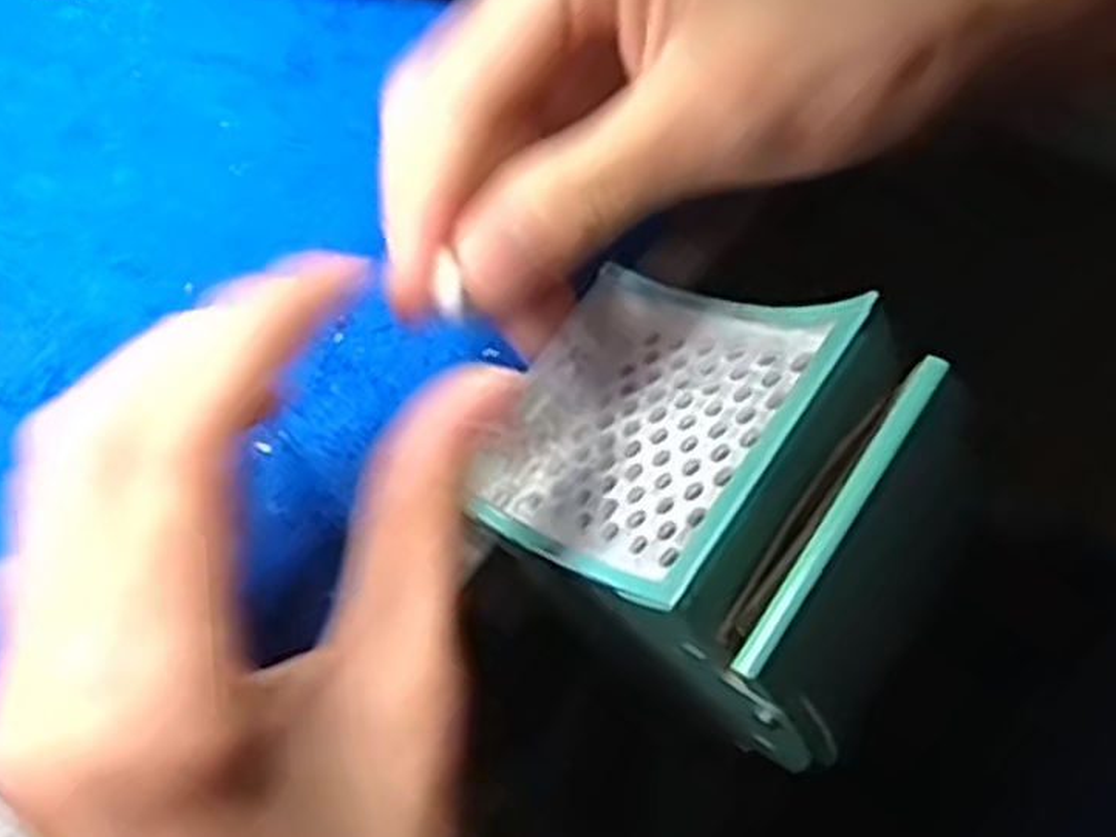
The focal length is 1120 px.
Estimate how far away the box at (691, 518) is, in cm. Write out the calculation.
Opposite edges: (532, 363), (926, 602)
Physical span ≈ 10.1 cm
Span in pixels = √((926 − 532)² + (602 − 363)²) = 461 px
Depth = focal length × physical span ÷ span in pixels = 1120 × 10.1 ÷ 461 = 24.5 cm
